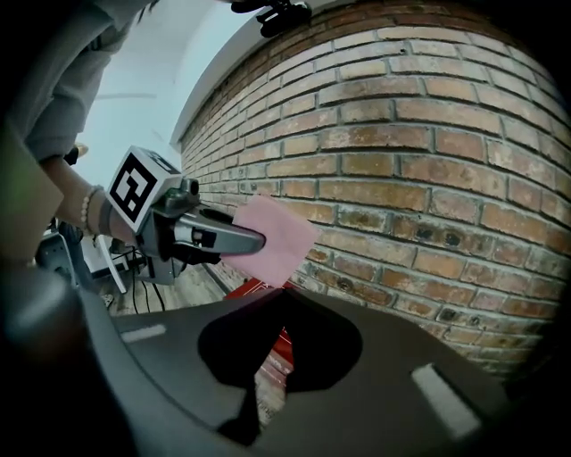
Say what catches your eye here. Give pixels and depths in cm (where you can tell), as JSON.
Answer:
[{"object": "box", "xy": [256, 287]}, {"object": "cloth", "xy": [273, 239], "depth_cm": 17.3}]

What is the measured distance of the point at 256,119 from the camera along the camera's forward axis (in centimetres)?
40.8

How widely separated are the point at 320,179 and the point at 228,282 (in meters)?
0.972

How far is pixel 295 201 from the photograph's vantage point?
380 millimetres

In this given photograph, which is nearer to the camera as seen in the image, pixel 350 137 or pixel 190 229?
pixel 190 229

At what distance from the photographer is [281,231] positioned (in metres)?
0.170

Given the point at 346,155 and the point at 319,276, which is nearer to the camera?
the point at 346,155

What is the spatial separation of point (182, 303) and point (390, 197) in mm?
1432

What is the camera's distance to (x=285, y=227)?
0.552 feet

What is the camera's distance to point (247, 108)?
1.403ft

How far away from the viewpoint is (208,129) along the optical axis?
68.4cm

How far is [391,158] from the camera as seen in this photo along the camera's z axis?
0.677 feet

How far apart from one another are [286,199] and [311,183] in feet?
0.318

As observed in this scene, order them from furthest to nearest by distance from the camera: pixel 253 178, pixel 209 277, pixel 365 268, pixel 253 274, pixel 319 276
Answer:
pixel 209 277 → pixel 253 178 → pixel 319 276 → pixel 365 268 → pixel 253 274

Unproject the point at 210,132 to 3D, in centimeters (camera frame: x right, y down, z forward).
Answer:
(-46.1, -56.6, 67.1)

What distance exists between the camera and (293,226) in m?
0.167

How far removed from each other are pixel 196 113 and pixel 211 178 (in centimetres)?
64.2

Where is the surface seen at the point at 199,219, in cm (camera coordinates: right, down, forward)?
(-9.4, -0.6, 13.4)
